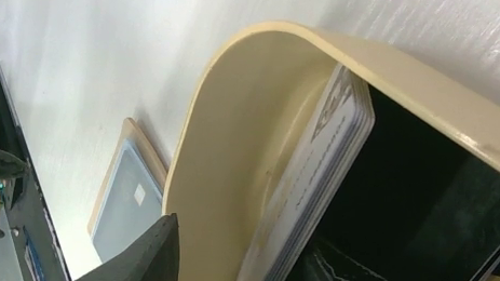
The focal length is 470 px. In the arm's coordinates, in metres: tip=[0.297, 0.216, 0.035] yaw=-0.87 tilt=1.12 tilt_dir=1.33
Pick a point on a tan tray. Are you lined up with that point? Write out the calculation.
Tan tray: at (268, 71)
Where the gripper would land if lowered vertically: (264, 218)
Gap right in the picture ≈ 0.012 m
Gap up in the picture ≈ 0.047 m
Picture right, in the arm's axes = (cos(yaw), sin(yaw)) = (cos(-0.87), sin(-0.87)) = (0.645, -0.764)
Picture up, in the arm's axes = (-sin(yaw), cos(yaw)) = (0.764, 0.645)
Move = gap right * picture right + gap up * picture up = 0.012 * (0.645, -0.764) + 0.047 * (0.764, 0.645) = (0.044, 0.021) m
Goal = tip + move = (0.297, 0.216) + (0.044, 0.021) = (0.341, 0.237) m
Distance to move = sqrt(0.044^2 + 0.021^2) = 0.049 m
Lined up (within 0.02 m)? 0.049 >= 0.02, so no
